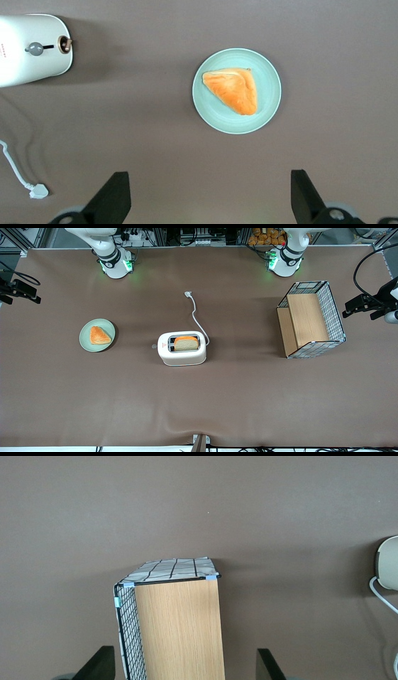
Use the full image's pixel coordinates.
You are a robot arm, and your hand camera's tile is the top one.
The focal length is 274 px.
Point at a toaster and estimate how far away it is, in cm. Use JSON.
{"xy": [18, 63], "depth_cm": 47.1}
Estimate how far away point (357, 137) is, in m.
0.656
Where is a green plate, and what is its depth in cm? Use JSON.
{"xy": [266, 109], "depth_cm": 63.3}
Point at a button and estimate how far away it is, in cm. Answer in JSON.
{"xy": [33, 48], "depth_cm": 47.8}
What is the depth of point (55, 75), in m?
0.637
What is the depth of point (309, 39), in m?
0.612
